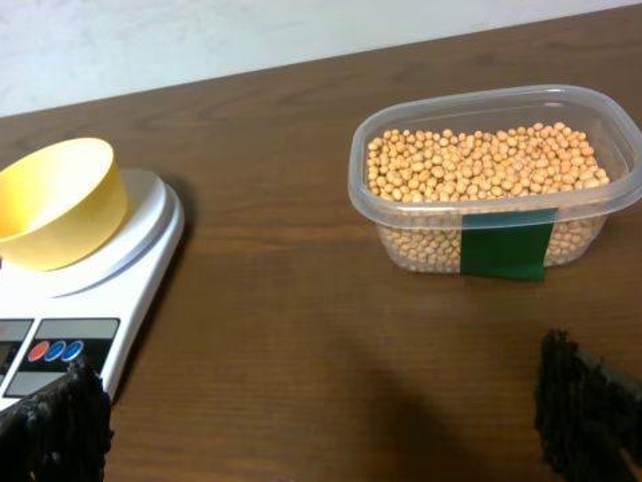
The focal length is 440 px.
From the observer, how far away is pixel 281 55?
57.9cm

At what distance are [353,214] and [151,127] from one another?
0.327 meters

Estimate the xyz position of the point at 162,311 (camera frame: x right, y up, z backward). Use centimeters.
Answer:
(-11.6, -5.1, -31.4)

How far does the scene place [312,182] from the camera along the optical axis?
0.384 m

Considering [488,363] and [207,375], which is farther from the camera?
[207,375]

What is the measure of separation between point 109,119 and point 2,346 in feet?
1.240

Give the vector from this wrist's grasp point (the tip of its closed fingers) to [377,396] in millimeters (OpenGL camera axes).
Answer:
(34, -50, -142)

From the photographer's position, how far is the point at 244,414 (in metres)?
0.245

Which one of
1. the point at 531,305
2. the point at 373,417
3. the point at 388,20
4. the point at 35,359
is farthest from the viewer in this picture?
the point at 388,20

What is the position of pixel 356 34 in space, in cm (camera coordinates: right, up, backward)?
(4.5, 26.4, -55.3)

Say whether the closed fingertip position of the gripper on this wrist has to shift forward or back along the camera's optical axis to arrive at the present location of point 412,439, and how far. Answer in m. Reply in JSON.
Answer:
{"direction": "forward", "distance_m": 0.123}

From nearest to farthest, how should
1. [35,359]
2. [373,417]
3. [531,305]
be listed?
[373,417] < [531,305] < [35,359]

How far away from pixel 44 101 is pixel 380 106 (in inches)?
21.09

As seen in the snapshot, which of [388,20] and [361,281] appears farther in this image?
[388,20]

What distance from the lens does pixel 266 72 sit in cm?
57.9

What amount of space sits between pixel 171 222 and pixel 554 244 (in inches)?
10.68

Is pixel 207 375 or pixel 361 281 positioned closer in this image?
pixel 207 375

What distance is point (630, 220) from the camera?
28.6 cm

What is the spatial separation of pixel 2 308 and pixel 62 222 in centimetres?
9.9

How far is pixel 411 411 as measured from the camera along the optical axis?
0.228m

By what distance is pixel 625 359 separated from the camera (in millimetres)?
224

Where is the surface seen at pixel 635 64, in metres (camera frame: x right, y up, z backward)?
(0.296, 0.165, -0.411)

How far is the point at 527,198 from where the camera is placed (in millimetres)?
218

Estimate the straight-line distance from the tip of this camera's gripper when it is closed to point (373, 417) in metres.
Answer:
0.150

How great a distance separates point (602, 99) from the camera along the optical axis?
0.859 ft

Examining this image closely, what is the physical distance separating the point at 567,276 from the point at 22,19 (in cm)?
71.0

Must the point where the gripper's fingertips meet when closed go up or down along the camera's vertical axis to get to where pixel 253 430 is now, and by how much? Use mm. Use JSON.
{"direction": "down", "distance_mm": 70}
